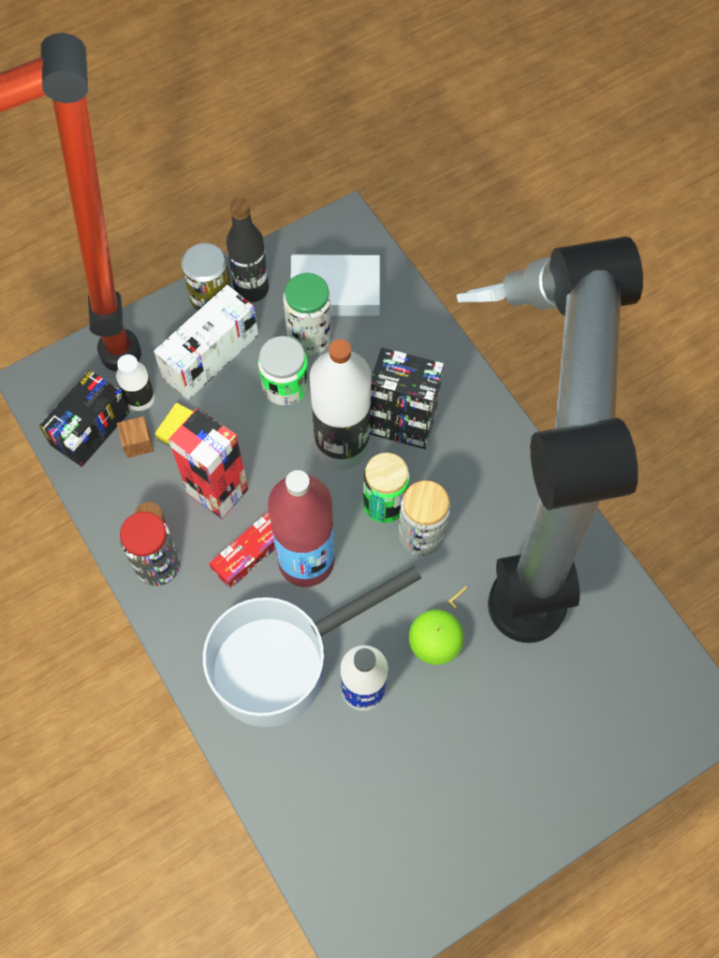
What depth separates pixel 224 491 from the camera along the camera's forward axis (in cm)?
172.6

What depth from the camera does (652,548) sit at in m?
2.501

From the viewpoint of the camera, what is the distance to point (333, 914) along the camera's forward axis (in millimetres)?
1566

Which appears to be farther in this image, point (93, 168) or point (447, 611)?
point (447, 611)

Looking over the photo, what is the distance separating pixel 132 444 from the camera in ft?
5.903

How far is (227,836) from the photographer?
2255 millimetres

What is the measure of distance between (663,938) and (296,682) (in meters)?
1.020

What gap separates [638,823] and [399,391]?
43.95 inches

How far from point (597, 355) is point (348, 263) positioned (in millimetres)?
692

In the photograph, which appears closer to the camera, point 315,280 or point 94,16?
point 315,280

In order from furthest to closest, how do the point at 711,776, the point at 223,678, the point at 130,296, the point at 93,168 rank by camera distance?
1. the point at 130,296
2. the point at 711,776
3. the point at 223,678
4. the point at 93,168

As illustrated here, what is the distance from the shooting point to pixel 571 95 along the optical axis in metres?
3.001

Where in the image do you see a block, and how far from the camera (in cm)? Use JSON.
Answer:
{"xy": [135, 437], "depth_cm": 180.3}

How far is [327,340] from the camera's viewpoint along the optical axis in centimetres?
189.1

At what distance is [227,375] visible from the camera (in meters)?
1.897

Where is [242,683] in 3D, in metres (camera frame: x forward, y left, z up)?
(1.688, 0.172, -0.303)

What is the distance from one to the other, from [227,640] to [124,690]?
29.27 inches

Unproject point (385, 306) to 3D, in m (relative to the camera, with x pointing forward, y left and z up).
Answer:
(1.952, -0.044, 0.296)
